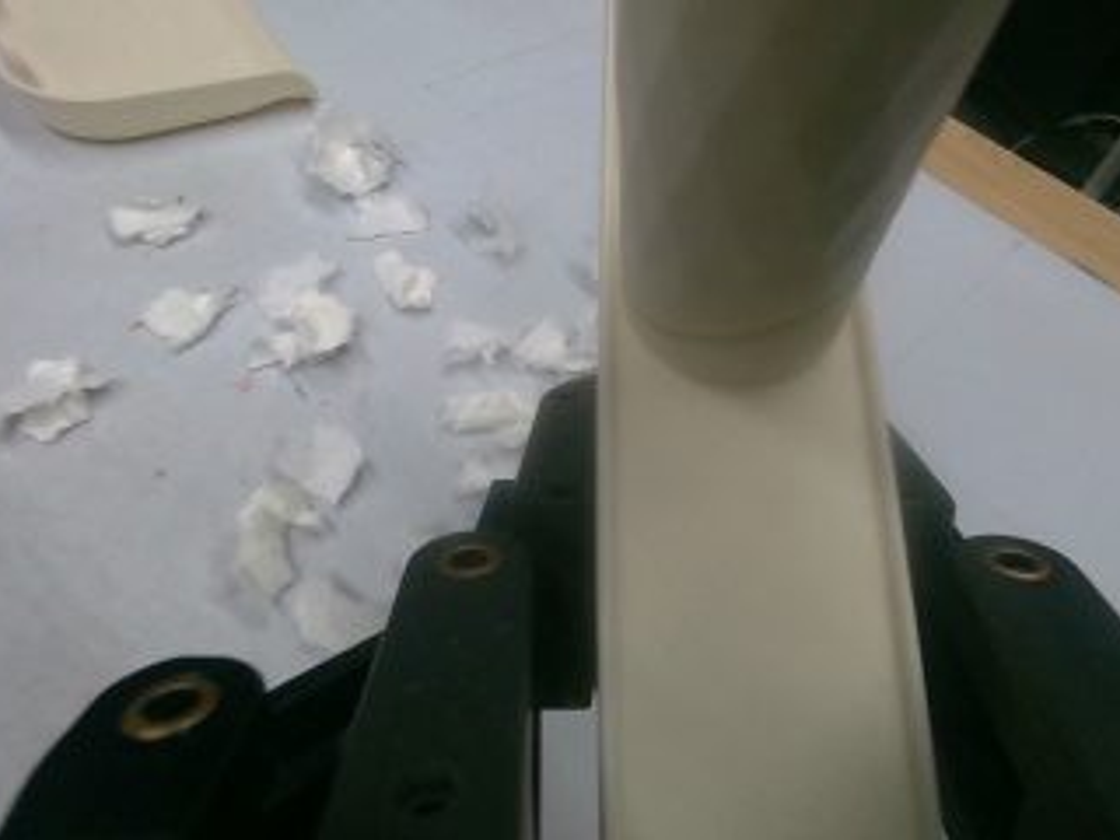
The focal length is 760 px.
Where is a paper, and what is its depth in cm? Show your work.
Location: (43, 407)
Endpoints: (25, 433), (83, 362)
Apparent size = sqrt((83 - 25)^2 + (433 - 362)^2) = 92 px
Real size ≈ 2.5 cm
Depth = focal length * real size / apparent size = 760 * 2.5 / 92 = 20.7 cm
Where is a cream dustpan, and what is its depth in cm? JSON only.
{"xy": [127, 68], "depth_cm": 32.1}
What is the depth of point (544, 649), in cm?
7.5
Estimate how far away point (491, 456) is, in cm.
23.5
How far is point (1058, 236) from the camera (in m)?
0.379
